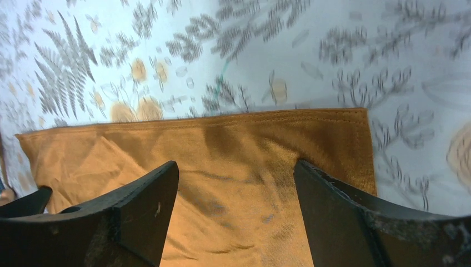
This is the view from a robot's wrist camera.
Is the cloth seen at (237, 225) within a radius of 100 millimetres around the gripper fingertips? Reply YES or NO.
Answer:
YES.
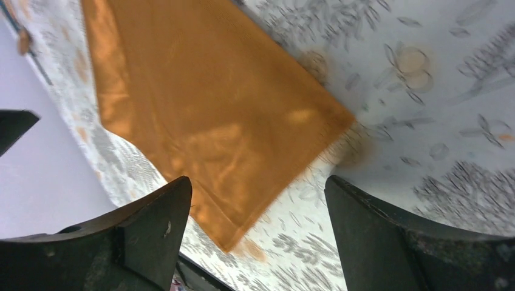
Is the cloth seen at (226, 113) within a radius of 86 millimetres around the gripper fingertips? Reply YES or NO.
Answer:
YES.
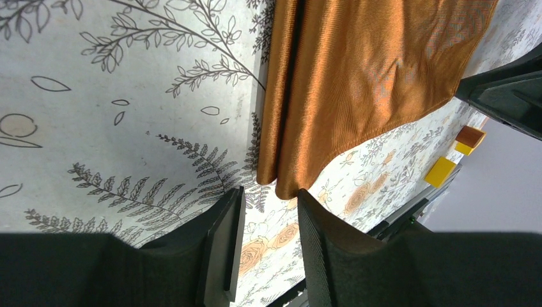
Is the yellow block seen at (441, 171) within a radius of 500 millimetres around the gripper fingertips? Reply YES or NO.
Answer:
YES.
